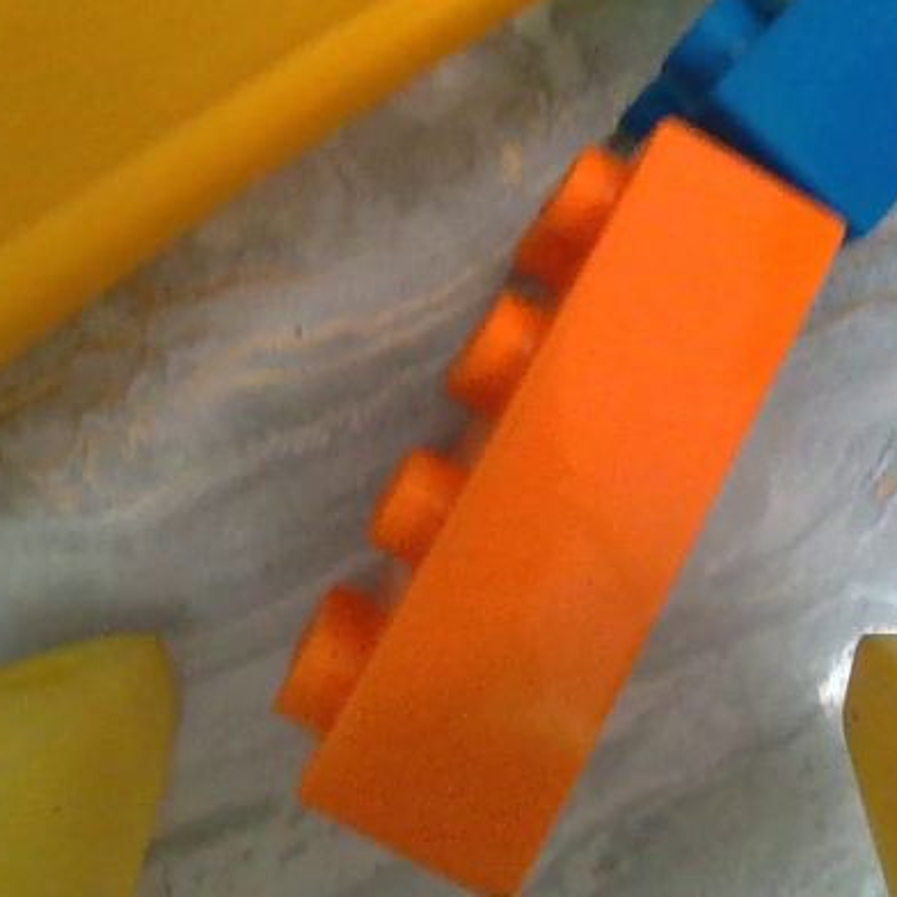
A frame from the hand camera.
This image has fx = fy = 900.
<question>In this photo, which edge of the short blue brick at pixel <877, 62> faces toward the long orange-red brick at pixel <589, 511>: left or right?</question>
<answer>left</answer>
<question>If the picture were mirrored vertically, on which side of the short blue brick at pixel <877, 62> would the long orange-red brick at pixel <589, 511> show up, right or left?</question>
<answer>left</answer>
